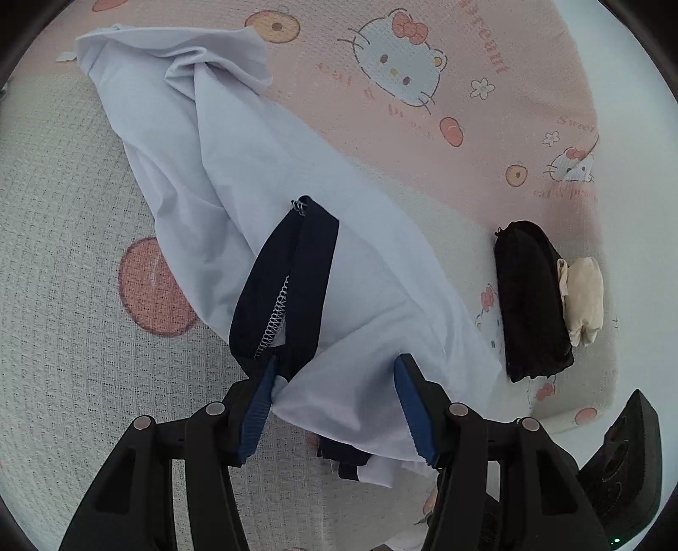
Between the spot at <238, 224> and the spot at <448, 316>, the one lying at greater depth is the spot at <448, 316>.
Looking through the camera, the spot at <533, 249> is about 12.4 in away.
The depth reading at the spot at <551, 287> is 11.4 in.
